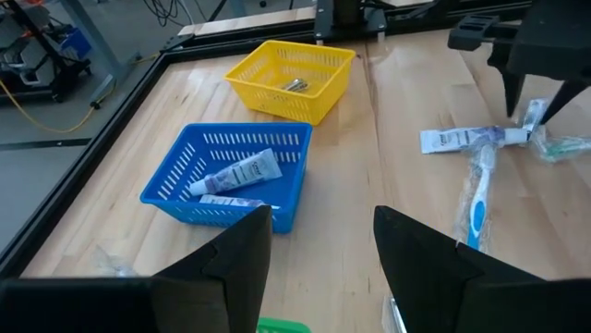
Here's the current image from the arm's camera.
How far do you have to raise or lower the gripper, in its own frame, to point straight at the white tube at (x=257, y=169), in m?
down: 0.059
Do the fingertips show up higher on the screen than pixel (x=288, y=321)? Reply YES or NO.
YES
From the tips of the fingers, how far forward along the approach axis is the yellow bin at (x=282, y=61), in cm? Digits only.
39.5
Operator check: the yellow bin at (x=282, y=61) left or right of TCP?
left
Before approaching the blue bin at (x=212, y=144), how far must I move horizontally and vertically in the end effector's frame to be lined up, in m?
left: 0.114 / down: 0.040
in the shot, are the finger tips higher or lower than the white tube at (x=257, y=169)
lower
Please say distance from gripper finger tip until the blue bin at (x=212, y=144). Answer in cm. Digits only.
27.9
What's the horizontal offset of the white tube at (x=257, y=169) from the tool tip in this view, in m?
left: 0.056
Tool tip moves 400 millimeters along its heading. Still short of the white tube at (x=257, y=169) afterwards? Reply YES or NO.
NO
